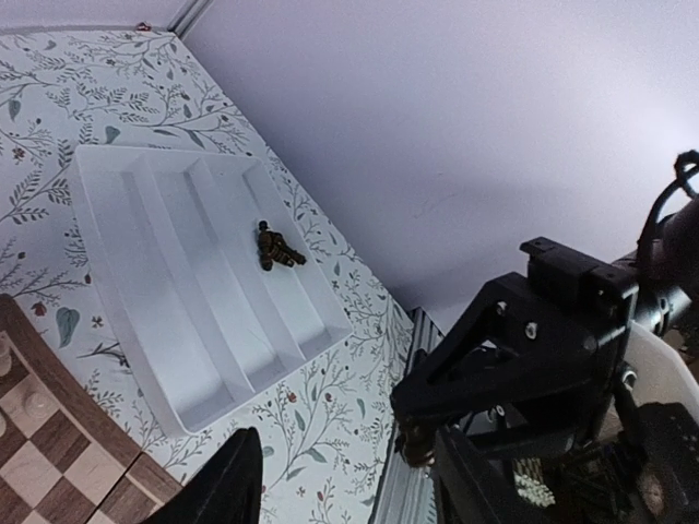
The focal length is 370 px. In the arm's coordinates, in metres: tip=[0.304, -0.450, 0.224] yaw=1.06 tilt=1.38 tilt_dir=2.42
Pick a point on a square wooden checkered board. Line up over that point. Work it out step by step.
Square wooden checkered board: pixel (71, 468)
Spot straight below the gripper: (128, 488)
Offset right in the image ≈ -0.041 m
Offset up in the image ≈ -0.003 m
Image right, in the arm's axes = (cos(yaw), sin(yaw)) = (cos(1.06), sin(1.06)) = (0.489, 0.872)
Image up, in the arm's axes = (-sin(yaw), cos(yaw)) = (-0.872, 0.489)
Move = offset right · image right + offset up · image up = -0.041 · (0.489, 0.872) + (-0.003) · (-0.872, 0.489) = (-0.017, -0.037) m
Target = tip + move = (0.304, -0.450) + (-0.017, -0.037) = (0.287, -0.487) m
Distance to move = √((-0.017)² + (-0.037)²) = 0.041 m
Already lined up (within 0.02 m)? 0.041 ≥ 0.02, so no
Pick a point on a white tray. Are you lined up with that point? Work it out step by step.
White tray: pixel (212, 328)
Spot straight below the gripper: (128, 488)
Offset right in the image ≈ 0.030 m
Offset up in the image ≈ 0.155 m
Image right, in the arm's axes = (cos(yaw), sin(yaw)) = (cos(1.06), sin(1.06)) = (0.489, 0.872)
Image up, in the arm's axes = (-sin(yaw), cos(yaw)) = (-0.872, 0.489)
Move = offset right · image right + offset up · image up = 0.030 · (0.489, 0.872) + 0.155 · (-0.872, 0.489) = (-0.120, 0.102) m
Target = tip + move = (0.304, -0.450) + (-0.120, 0.102) = (0.184, -0.348) m
Distance to move = √((-0.120)² + 0.102²) = 0.157 m
Lined up (within 0.02 m)? 0.157 ≥ 0.02, so no
